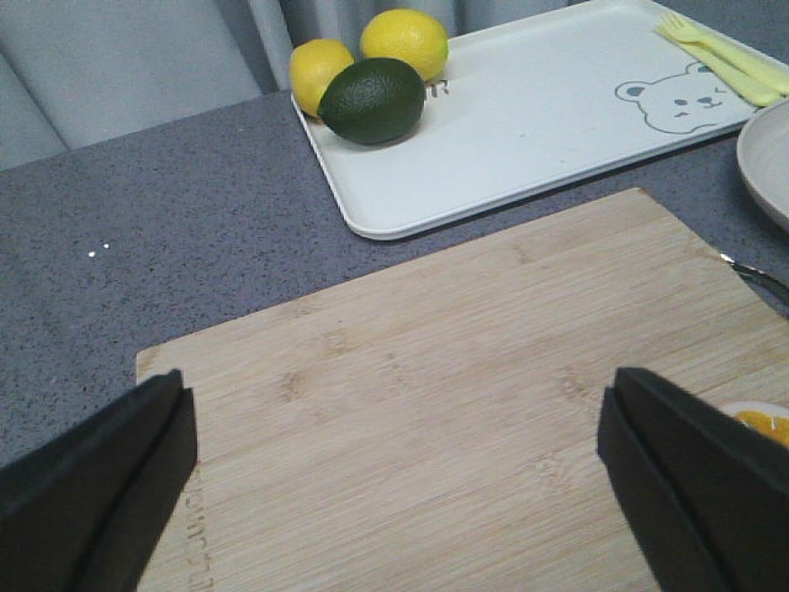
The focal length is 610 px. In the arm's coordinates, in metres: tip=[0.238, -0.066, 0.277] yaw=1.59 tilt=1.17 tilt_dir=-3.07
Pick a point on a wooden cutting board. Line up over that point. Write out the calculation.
Wooden cutting board: pixel (398, 418)
Spot straight below the gripper: below the image
Offset right in the image: about -0.009 m
Offset up in the image: about 0.101 m
Image right, in the arm's axes = (cos(yaw), sin(yaw)) = (cos(1.59), sin(1.59)) = (-0.019, 1.000)
Image up, in the arm's axes = (-sin(yaw), cos(yaw)) = (-1.000, -0.019)
Move = offset right * image right + offset up * image up = -0.009 * (-0.019, 1.000) + 0.101 * (-1.000, -0.019) = (-0.101, -0.011) m
Target = tip + move = (0.238, -0.066) + (-0.101, -0.011) = (0.137, -0.077) m
Length of the move = sqrt((-0.101)^2 + (-0.011)^2) = 0.102 m
Lined up already (within 0.02 m)? 0.102 >= 0.02, so no
